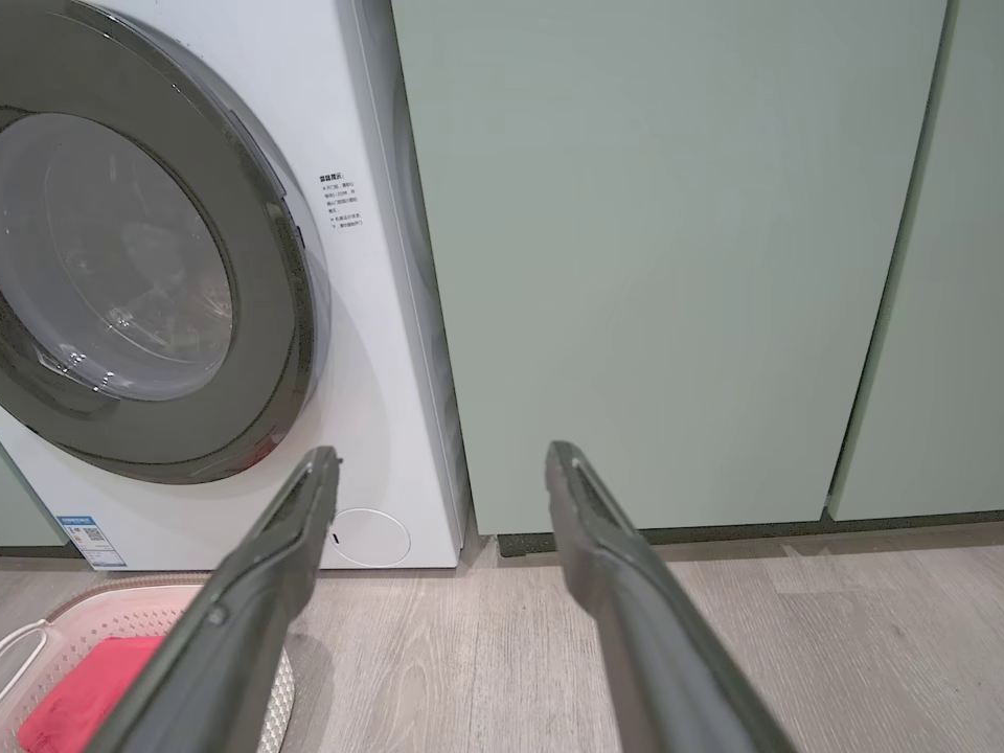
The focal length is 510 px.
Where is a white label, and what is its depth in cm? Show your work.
Position in the image: (338, 186)
Opposite edges: (335, 173), (346, 229)
Apparent span = √((346 − 335)² + (229 − 173)²) = 57 px
Actual span ≈ 5.0 cm
Distance from the camera = focal length × actual span ÷ apparent span = 510 × 5.0 ÷ 57 = 44.7 cm
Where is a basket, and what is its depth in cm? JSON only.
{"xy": [133, 608], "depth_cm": 60.8}
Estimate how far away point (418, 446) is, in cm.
60.3
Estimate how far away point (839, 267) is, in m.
0.464
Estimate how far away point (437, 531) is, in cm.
67.3
